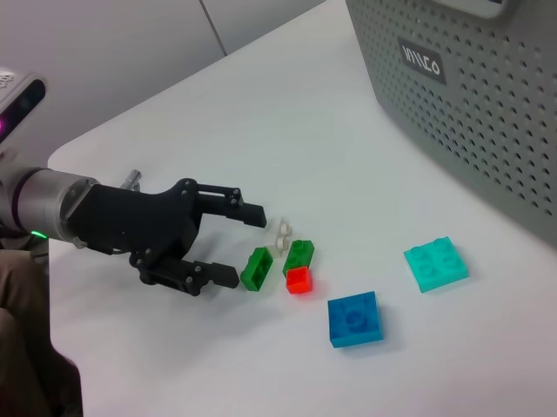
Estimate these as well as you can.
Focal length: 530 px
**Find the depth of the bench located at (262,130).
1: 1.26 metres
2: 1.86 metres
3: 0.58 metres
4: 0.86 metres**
3

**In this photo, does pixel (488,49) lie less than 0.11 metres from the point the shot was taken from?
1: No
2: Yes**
1

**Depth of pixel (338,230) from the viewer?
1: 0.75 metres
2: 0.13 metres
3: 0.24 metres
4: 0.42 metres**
4

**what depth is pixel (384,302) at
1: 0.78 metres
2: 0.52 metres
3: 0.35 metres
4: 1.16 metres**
3

